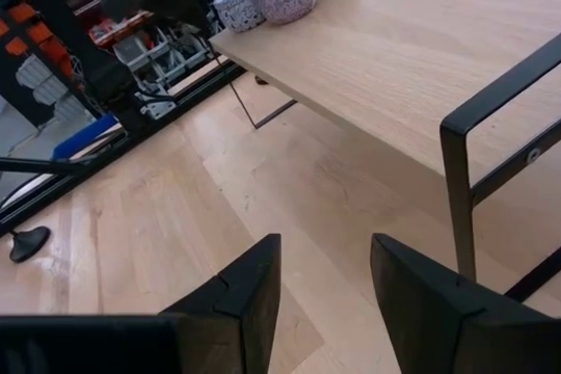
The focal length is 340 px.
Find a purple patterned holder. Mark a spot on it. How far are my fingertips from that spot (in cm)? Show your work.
Where the fingertips would meet: at (326, 246), depth ~ 10.9 cm
Purple patterned holder: at (240, 15), depth ~ 38.0 cm
Forward = object depth - fingertip depth = 38.0 - 10.9 = 27.1 cm
Right of the fingertips ~ -7.1 cm
Down from the fingertips ~ -21.6 cm
Total distance = sqrt(forward**2 + right**2 + down**2) = sqrt(27.1**2 + (-7.1)**2 + (-21.6)**2) = 35.4 cm
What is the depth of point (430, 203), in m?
0.310
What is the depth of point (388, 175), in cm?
35.4
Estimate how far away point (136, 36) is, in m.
2.132
